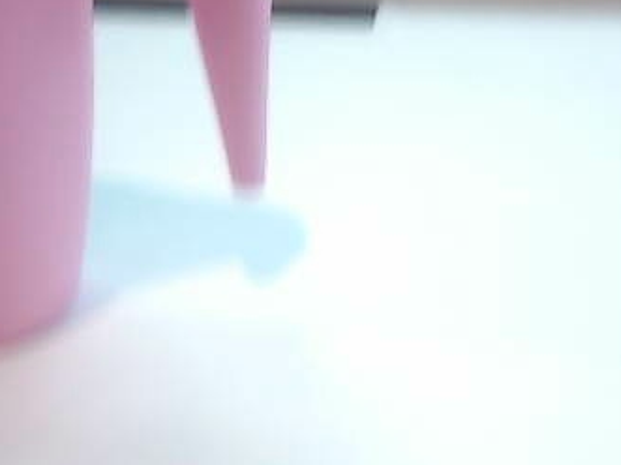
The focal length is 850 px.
Which is at a greater distance from the camera, the point at (175, 45) or the point at (175, 385)? the point at (175, 45)
For this image, determine the depth of the point at (124, 405). 0.302 metres
Estimate the camera's range to the point at (2, 154). 0.279 metres
Depth estimate for the point at (119, 14), please. 0.663 metres
What is the Euclidean distance between the point at (175, 45) and the point at (558, 32)? 0.265 metres
Based on this photo, what's the distance between the point at (197, 235) and the point at (2, 154)? 0.126 metres
Which is closer to where the photo was taken from, the point at (558, 32) or the point at (197, 235)? the point at (197, 235)
